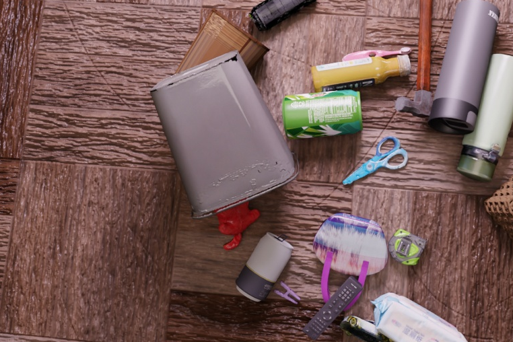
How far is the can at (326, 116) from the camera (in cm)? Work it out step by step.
Opposite edges: (282, 118), (361, 110)
Real span across the line of sight ≈ 14.9 cm
Apparent span = √((361 − 282)² + (118 − 110)²) = 79 px
Focal length ≈ 620 px
Distance from the camera = focal length × real span ÷ apparent span = 620 × 14.9 ÷ 79 = 116.9 cm
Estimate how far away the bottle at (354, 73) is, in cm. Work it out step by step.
Opposite edges: (312, 81), (411, 65)
Real span across the line of sight ≈ 19.0 cm
Apparent span = √((411 − 312)² + (81 − 65)²) = 100 px
Distance from the camera = focal length × real span ÷ apparent span = 620 × 19.0 ÷ 100 = 117.8 cm
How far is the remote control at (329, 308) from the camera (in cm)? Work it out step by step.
Opposite edges: (358, 281), (308, 336)
Real span across the line of sight ≈ 13.3 cm
Apparent span = √((358 − 308)² + (336 − 281)²) = 74 px
Distance from the camera = focal length × real span ÷ apparent span = 620 × 13.3 ÷ 74 = 111.4 cm
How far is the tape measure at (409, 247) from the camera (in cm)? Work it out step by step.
Opposite edges: (389, 240), (420, 255)
Real span across the line of sight ≈ 6.4 cm
Apparent span = √((420 − 389)² + (255 − 240)²) = 34 px
Distance from the camera = focal length × real span ÷ apparent span = 620 × 6.4 ÷ 34 = 116.7 cm
